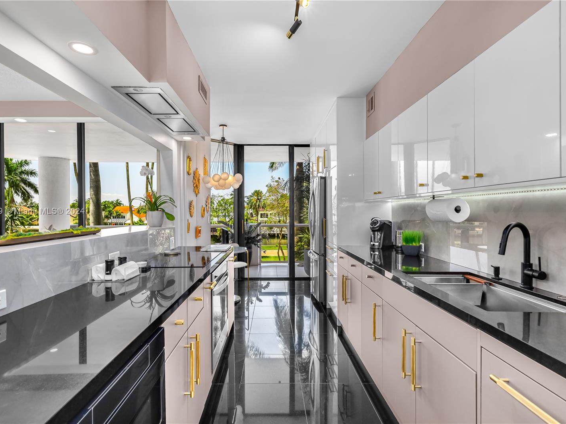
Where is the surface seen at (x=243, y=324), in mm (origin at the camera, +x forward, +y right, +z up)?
(3660, -467, -1324)

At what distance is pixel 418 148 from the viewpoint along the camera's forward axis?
2.28 m

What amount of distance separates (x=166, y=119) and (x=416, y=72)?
81.1 inches

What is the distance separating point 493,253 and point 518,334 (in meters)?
1.12

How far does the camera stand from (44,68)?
139 cm

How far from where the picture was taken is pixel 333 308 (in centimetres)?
385

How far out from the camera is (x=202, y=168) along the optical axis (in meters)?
4.87

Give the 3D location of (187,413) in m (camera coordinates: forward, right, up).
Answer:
(1.55, -0.48, -1.01)

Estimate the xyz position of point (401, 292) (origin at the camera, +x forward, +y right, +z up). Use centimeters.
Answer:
(184, 69, -47)

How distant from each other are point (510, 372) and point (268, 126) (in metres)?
4.37

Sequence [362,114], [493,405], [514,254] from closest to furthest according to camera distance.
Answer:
[493,405]
[514,254]
[362,114]

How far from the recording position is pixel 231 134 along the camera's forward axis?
17.4 ft

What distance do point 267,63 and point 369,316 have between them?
2.34 metres

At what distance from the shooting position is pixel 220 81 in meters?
3.21

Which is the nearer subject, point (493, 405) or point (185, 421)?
point (493, 405)

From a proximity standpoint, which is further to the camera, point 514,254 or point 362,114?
point 362,114

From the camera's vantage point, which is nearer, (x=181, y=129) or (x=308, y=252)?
(x=181, y=129)

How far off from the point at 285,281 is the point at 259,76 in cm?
391

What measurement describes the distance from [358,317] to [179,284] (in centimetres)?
173

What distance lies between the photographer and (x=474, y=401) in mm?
1161

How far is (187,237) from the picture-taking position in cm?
389

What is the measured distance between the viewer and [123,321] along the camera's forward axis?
3.52 ft

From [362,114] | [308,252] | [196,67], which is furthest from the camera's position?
[308,252]
